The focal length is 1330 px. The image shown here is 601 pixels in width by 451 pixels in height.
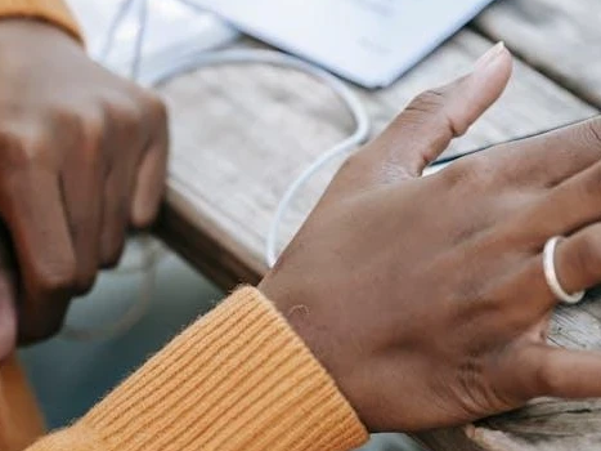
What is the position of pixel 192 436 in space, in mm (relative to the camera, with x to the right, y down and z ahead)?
(-48, 94, 596)

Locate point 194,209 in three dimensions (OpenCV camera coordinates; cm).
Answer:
(-6, -1, 74)

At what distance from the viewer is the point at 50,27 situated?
2.83 feet

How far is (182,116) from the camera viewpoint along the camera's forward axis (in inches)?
31.5

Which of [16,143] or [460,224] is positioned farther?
[16,143]

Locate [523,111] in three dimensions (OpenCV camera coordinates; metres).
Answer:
(0.12, -0.06, 0.73)

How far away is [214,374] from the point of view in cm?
60

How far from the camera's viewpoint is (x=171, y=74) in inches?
32.6

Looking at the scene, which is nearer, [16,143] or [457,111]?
[457,111]

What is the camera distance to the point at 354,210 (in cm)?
61

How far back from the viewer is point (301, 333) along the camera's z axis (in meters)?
0.59

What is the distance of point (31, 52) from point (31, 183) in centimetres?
11

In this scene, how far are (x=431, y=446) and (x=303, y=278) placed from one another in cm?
10

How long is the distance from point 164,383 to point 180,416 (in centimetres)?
2

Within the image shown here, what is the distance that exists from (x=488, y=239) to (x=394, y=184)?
64 millimetres

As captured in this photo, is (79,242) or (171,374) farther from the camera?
(79,242)

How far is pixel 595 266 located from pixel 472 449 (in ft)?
0.31

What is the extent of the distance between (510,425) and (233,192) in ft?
0.78

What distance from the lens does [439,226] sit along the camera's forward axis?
59 centimetres

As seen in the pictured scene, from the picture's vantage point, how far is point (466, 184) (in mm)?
592

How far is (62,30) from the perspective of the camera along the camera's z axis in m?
0.87
